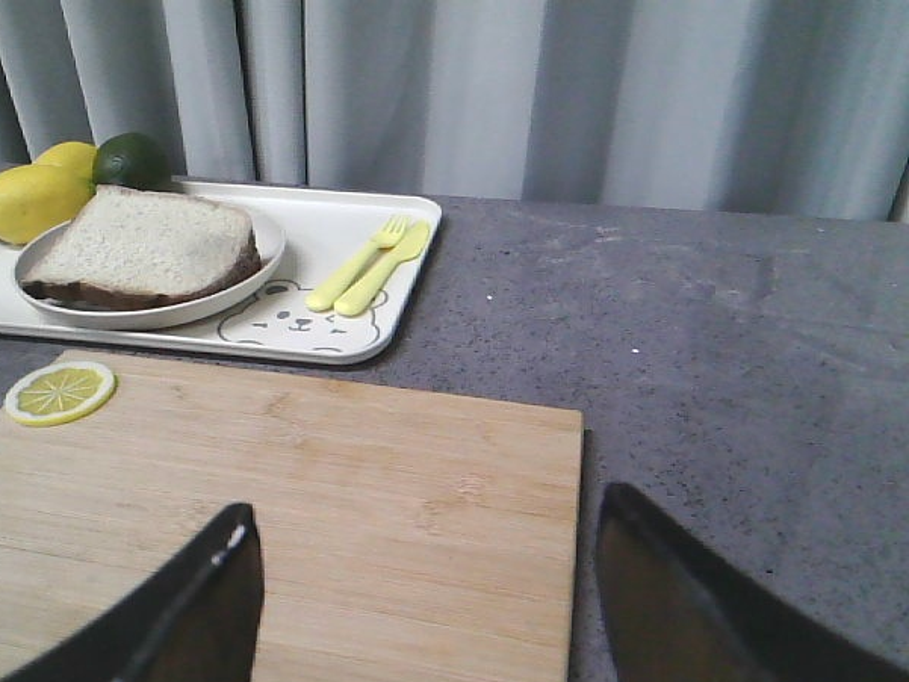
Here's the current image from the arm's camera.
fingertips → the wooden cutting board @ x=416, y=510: 24.5 centimetres
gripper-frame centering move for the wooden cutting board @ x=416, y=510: 0.6 centimetres left and 12.8 centimetres down
